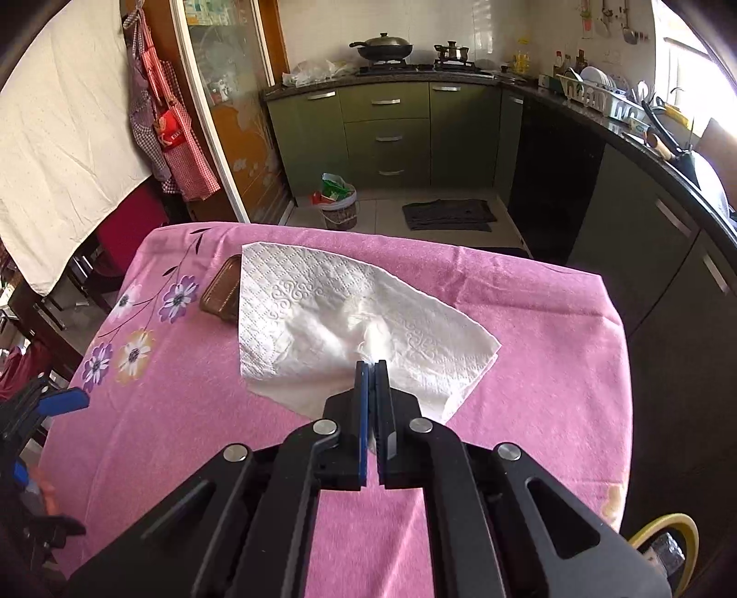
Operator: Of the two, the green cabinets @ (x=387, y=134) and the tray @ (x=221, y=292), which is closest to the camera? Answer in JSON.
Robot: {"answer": "tray"}
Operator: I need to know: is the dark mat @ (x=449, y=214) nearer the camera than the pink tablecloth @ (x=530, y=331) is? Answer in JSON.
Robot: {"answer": false}
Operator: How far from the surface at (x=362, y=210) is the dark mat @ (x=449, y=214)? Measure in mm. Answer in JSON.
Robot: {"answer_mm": 509}
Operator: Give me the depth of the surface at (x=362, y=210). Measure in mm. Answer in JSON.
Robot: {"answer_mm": 1620}
